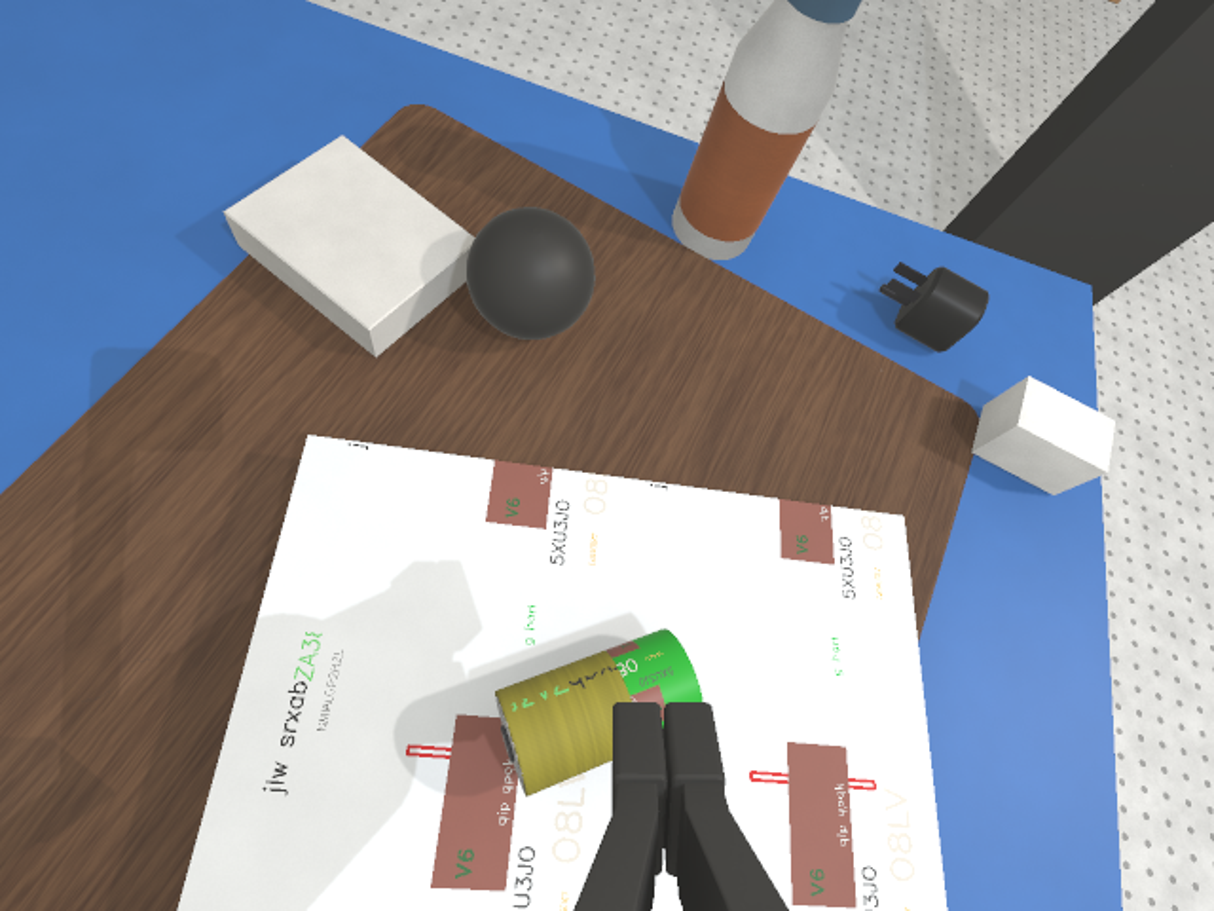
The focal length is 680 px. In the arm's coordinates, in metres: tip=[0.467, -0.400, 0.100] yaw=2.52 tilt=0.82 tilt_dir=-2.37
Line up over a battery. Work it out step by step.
Battery: at (579, 706)
Spot straight below the gripper: (587, 746)
Error right in the picture ≈ -0.002 m
Error up in the picture ≈ 0.012 m
Picture right, in the arm's axes = (cos(yaw), sin(yaw)) = (cos(2.52), sin(2.52)) = (-0.813, 0.582)
Picture up, in the arm's axes = (-sin(yaw), cos(yaw)) = (-0.582, -0.813)
Move = error right × picture right + error up × picture up = -0.002 × (-0.813, 0.582) + 0.012 × (-0.582, -0.813) = (-0.005, -0.011) m
New position = tip + move = (0.467, -0.400) + (-0.005, -0.011) = (0.462, -0.411) m
Length of the move = √((-0.005)² + (-0.011)²) = 0.012 m
Already lined up (within 0.02 m)? 0.012 < 0.02, so yes
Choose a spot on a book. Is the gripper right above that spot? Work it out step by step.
Book: at (518, 593)
Spot straight below the gripper: (587, 746)
Error right in the picture ≈ -0.021 m
Error up in the picture ≈ 0.051 m
Picture right, in the arm's axes = (cos(yaw), sin(yaw)) = (cos(2.52), sin(2.52)) = (-0.813, 0.582)
Picture up, in the arm's axes = (-sin(yaw), cos(yaw)) = (-0.582, -0.813)
Move = error right × picture right + error up × picture up = -0.021 × (-0.813, 0.582) + 0.051 × (-0.582, -0.813) = (-0.013, -0.054) m
New position = tip + move = (0.467, -0.400) + (-0.013, -0.054) = (0.454, -0.454) m
Length of the move = √((-0.013)² + (-0.054)²) = 0.056 m
Lined up (within 0.02 m)? 0.056 ≥ 0.02, so no
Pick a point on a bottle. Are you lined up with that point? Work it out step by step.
Bottle: at (761, 122)
Spot straight below the gripper: (587, 746)
Error right in the picture ≈ 0.066 m
Error up in the picture ≈ 0.241 m
Picture right, in the arm's axes = (cos(yaw), sin(yaw)) = (cos(2.52), sin(2.52)) = (-0.813, 0.582)
Picture up, in the arm's axes = (-sin(yaw), cos(yaw)) = (-0.582, -0.813)
Move = error right × picture right + error up × picture up = 0.066 × (-0.813, 0.582) + 0.241 × (-0.582, -0.813) = (-0.194, -0.158) m
New position = tip + move = (0.467, -0.400) + (-0.194, -0.158) = (0.273, -0.558) m
Length of the move = √((-0.194)² + (-0.158)²) = 0.250 m
Lined up (within 0.02 m)? 0.250 ≥ 0.02, so no
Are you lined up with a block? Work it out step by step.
Block: at (1044, 437)
Spot straight below the gripper: (587, 746)
Error right in the picture ≈ 0.217 m
Error up in the picture ≈ 0.132 m
Picture right, in the arm's axes = (cos(yaw), sin(yaw)) = (cos(2.52), sin(2.52)) = (-0.813, 0.582)
Picture up, in the arm's axes = (-sin(yaw), cos(yaw)) = (-0.582, -0.813)
Move = error right × picture right + error up × picture up = 0.217 × (-0.813, 0.582) + 0.132 × (-0.582, -0.813) = (-0.253, 0.019) m
New position = tip + move = (0.467, -0.400) + (-0.253, 0.019) = (0.214, -0.381) m
Length of the move = √((-0.253)² + 0.019²) = 0.254 m
Lined up (within 0.02 m)? 0.254 ≥ 0.02, so no
